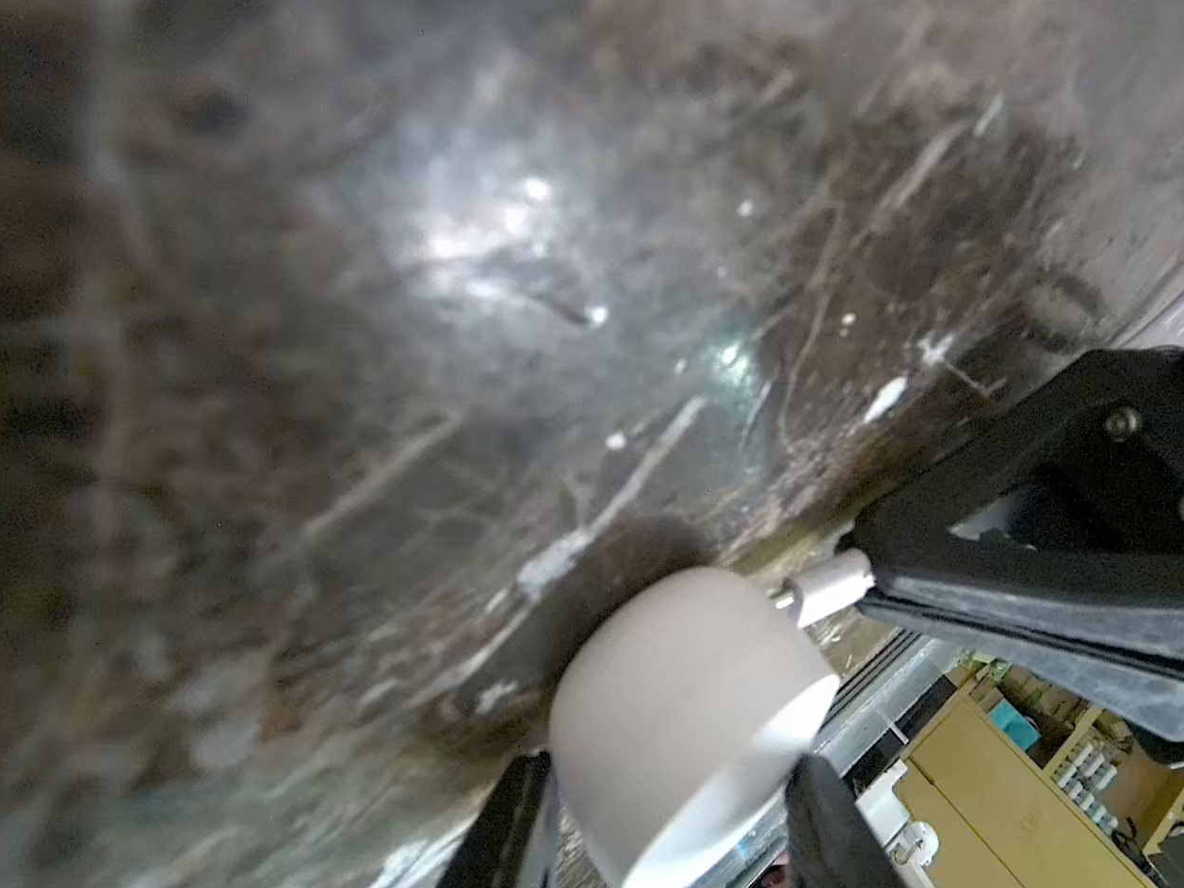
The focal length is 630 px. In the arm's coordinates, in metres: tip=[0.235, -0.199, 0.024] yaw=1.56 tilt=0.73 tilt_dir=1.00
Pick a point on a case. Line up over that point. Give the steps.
Case: at (677, 727)
Spot straight below the gripper: (666, 786)
Offset right in the picture ≈ 0.001 m
Offset up in the picture ≈ 0.025 m
Picture right, in the arm's axes = (cos(yaw), sin(yaw)) = (cos(1.56), sin(1.56)) = (0.011, 1.000)
Picture up, in the arm's axes = (-sin(yaw), cos(yaw)) = (-1.000, 0.011)
Move = offset right × picture right + offset up × picture up = 0.001 × (0.011, 1.000) + 0.025 × (-1.000, 0.011) = (-0.025, 0.001) m
Goal = tip + move = (0.235, -0.199) + (-0.025, 0.001) = (0.210, -0.198) m
Distance to move = √((-0.025)² + 0.001²) = 0.025 m
Lined up before moving (within 0.02 m)? 0.025 ≥ 0.02, so no
